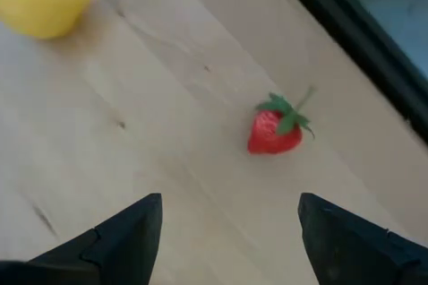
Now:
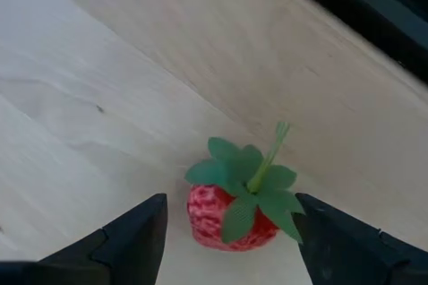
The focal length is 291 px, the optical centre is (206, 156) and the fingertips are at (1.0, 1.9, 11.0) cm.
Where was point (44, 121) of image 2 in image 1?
[172, 69]
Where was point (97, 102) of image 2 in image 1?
[206, 64]
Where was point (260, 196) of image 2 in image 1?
[297, 116]
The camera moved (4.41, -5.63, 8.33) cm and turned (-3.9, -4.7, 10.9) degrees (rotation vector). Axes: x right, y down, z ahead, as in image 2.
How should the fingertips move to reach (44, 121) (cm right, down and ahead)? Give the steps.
Same point in image 1: (172, 69)
Lens distortion: small
With the camera's turn undone = (172, 69) rotated by (3.9, 4.7, -10.9) degrees = (177, 54)
Disparity in x = 177 - 44 = 133 px
Pixels from centre = 177 - 206 = -29 px
Depth = (focal length · move right - pixels from centre · move ahead) / disparity = (291 · 4.41 - (-29) · 8.33) / 133 = (1283.31 - (-241.57)) / 133 = 1524.88 / 133 = 11.5 cm
Right of the camera = (x - centre x) · depth / focal length = (44 - 206) · 11.5 / 291 = -6.4 cm
Down from the camera = (y - centre y) · depth / focal length = (121 - 156) · 11.5 / 291 = -1.4 cm
From the fingertips = (right, down, depth) - fingertips = (-6.4, -1.4, 11.5) - (1.0, 1.9, 11.0) = (-7.4, -3.3, 0.5) cm
Is that point where the fingertips would close? no
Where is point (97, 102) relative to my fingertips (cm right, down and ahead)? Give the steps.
Same point in image 1: (206, 64)
Lens distortion: small
With the camera's turn undone = (206, 64) rotated by (3.9, 4.7, -10.9) degrees = (210, 41)
Disparity in x = 210 - 97 = 113 px
Pixels from centre = 210 - 206 = 4 px
Depth = (focal length · move right - pixels from centre · move ahead) / disparity = (291 · 4.41 - 4 · 8.33) / 113 = (1283.31 - 33.32) / 113 = 1249.99 / 113 = 11.1 cm
Right of the camera = (x - centre x) · depth / focal length = (97 - 206) · 11.1 / 291 = -4.2 cm
Down from the camera = (y - centre y) · depth / focal length = (102 - 156) · 11.1 / 291 = -2.1 cm
From the fingertips = (right, down, depth) - fingertips = (-4.2, -2.1, 11.1) - (1.0, 1.9, 11.0) = (-5.2, -4.0, 0.1) cm
Is that point where the fingertips would close? no
